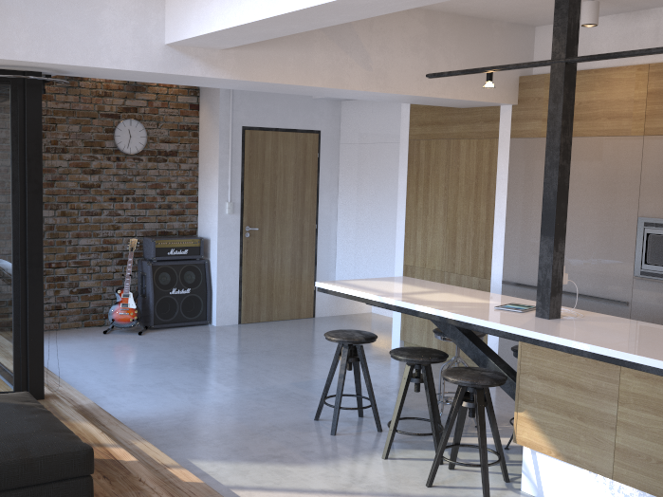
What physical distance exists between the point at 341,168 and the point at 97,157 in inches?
108

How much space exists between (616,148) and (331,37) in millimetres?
2152

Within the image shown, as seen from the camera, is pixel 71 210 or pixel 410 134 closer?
pixel 410 134

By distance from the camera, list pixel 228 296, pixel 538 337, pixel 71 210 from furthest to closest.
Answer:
pixel 228 296, pixel 71 210, pixel 538 337

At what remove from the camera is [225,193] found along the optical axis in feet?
29.0

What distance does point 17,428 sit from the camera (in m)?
3.51

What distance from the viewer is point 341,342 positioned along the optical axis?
5.43 metres

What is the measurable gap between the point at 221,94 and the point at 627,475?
5.99 m

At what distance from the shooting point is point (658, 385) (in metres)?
3.82

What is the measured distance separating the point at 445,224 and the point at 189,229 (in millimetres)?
3056

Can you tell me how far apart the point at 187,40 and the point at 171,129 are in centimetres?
419

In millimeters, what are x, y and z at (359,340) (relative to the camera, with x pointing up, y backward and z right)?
(-595, -5413, 182)

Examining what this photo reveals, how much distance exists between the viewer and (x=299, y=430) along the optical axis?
5.50 meters

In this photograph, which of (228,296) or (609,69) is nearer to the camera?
(609,69)

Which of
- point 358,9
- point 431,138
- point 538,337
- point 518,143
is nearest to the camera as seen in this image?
point 358,9

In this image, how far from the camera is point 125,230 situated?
872cm

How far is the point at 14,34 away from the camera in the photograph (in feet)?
14.7

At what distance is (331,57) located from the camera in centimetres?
569

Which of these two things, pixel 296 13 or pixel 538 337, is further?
pixel 538 337

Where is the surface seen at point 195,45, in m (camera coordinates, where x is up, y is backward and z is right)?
(1.21, -5.00, -0.81)

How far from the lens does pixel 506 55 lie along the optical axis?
6.63m

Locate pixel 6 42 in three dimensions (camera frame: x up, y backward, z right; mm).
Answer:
(1109, -4461, -1748)

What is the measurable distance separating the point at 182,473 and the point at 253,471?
0.49m
